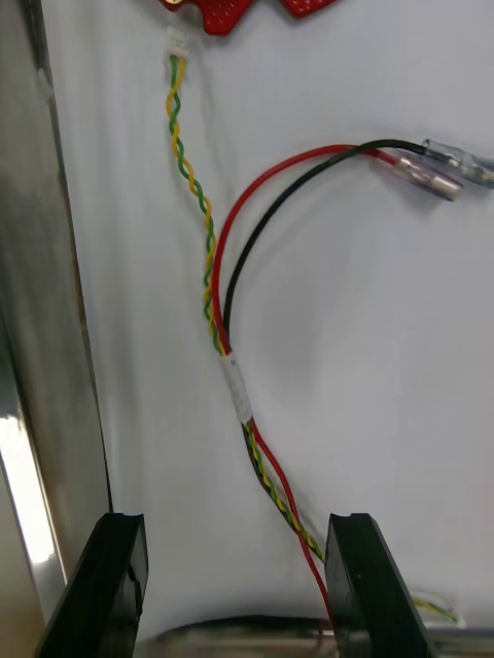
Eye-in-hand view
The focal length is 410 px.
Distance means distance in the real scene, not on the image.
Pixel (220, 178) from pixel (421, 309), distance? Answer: 2.7 in
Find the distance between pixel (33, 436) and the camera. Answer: 4.1 in
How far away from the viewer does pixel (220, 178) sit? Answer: 4.2 in
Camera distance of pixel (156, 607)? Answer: 6.1 in
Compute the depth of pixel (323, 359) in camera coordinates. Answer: 4.9 in
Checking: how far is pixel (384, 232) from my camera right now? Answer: 4.4 in
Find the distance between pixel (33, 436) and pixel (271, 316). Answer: 2.8 in
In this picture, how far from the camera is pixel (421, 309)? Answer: 4.6 in
